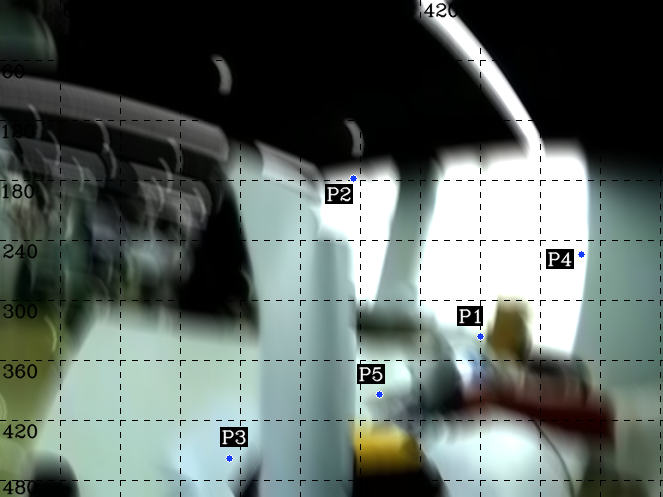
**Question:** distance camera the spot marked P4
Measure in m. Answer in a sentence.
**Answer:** The camera is separated from the spot marked P4 by 1.94 m.

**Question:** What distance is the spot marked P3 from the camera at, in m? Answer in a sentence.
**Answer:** From where the picture was taken, the spot marked P3 is about 0.34 m away.

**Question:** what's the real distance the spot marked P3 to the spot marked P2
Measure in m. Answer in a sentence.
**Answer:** The distance of the spot marked P3 from the spot marked P2 is about 4.69 m.

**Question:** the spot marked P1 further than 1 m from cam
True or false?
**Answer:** True

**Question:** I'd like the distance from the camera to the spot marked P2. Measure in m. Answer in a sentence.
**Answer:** The camera is separated from the spot marked P2 by 4.78 m.

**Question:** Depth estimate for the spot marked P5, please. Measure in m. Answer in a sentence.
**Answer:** The camera is separated from the spot marked P5 by 0.78 m.

